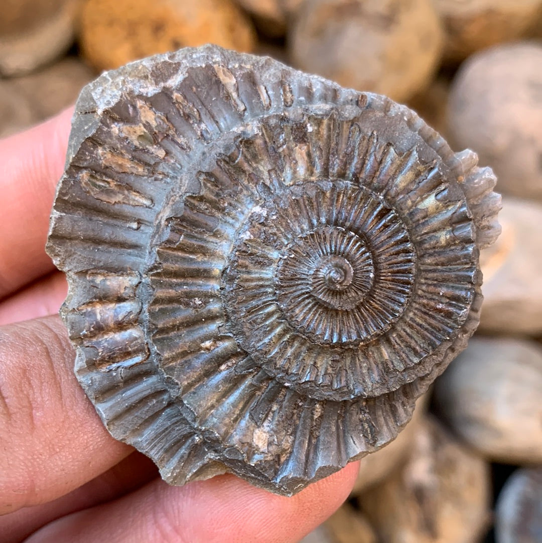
Checking: how far is the fossil spiral from my camera right now? [inches] Answer in JSON.
Answer:
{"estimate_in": 4.4}
Depth estimate for the surface at <383, 197>, please. [inches] Answer in JSON.
Answer:
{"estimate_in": 4.5}
what depth is the surface at <346, 98> at
[inches] Answer in JSON.
Answer:
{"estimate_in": 4.8}
Distance of the surface at <315, 100> from the lens? [inches] Answer in JSON.
Answer:
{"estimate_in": 4.7}
what is distance between the fossil spiral @ <262, 264> and the surface at <315, 100>
[inches] Answer in JSON.
Answer:
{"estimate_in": 1.0}
How far off is the surface at <172, 417> from whoever took this picture? [inches] Answer in JSON.
Answer:
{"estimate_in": 4.7}
The surface at <172, 417> to the surface at <383, 197>, how far? [inches] Answer in JSON.
Answer:
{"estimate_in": 1.7}
